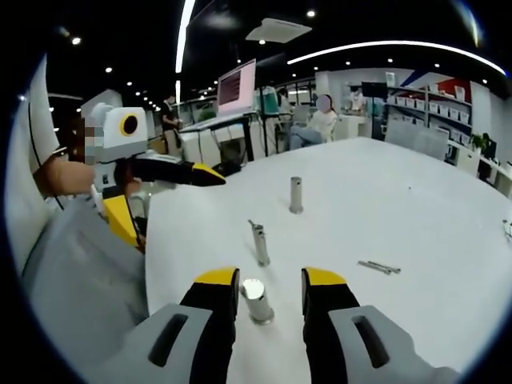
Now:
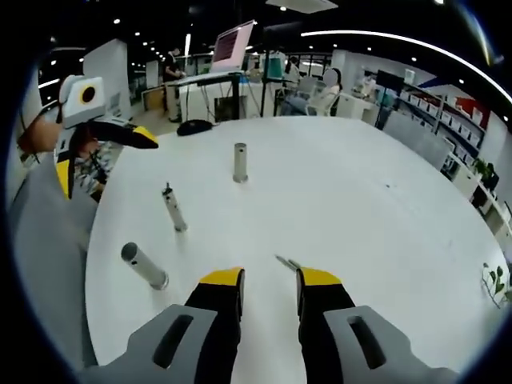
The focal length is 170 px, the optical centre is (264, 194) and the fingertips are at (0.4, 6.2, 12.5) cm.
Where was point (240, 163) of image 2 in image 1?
[296, 195]
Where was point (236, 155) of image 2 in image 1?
[293, 188]
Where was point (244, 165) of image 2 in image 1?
[300, 196]
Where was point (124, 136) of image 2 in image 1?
[179, 174]
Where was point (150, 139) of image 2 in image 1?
[214, 175]
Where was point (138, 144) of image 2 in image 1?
[198, 182]
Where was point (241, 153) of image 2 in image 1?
[298, 185]
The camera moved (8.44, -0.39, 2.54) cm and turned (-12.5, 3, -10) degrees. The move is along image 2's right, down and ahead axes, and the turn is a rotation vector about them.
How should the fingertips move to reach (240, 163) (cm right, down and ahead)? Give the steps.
Same point in image 1: (296, 195)
Lens distortion: small
With the camera's turn undone = (296, 195) rotated by (12.5, -3, 10) degrees = (290, 163)
Shift in x = 290 - 240 = 50 px
Pixels from centre = 290 - 264 = 26 px
Depth = (focal length * move right - pixels from centre * move ahead) / shift = (170 * 8.44 - 26 * 2.54) / 50 = (1434.8 - 66.04) / 50 = 1368.76 / 50 = 27.4 cm
Right of the camera ~ -4.0 cm
Down from the camera ~ -5.0 cm
Offset = (right, down, depth) - fingertips = (-4.0, -5.0, 27.4) - (0.4, 6.2, 12.5) = (-4.4, -11.2, 14.9) cm
Would the fingertips close on that exact spot? no
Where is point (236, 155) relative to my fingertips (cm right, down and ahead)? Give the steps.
Same point in image 1: (293, 188)
Lens distortion: small
With the camera's turn undone = (293, 188) rotated by (12.5, -3, 10) degrees = (289, 155)
Shift in x = 289 - 236 = 53 px
Pixels from centre = 289 - 264 = 25 px
Depth = (focal length * move right - pixels from centre * move ahead) / shift = (170 * 8.44 - 25 * 2.54) / 53 = (1434.8 - 63.5) / 53 = 1371.3 / 53 = 25.9 cm
Right of the camera ~ -4.4 cm
Down from the camera ~ -6.1 cm
Offset = (right, down, depth) - fingertips = (-4.4, -6.1, 25.9) - (0.4, 6.2, 12.5) = (-4.8, -12.3, 13.4) cm
Would the fingertips close on that exact spot? no
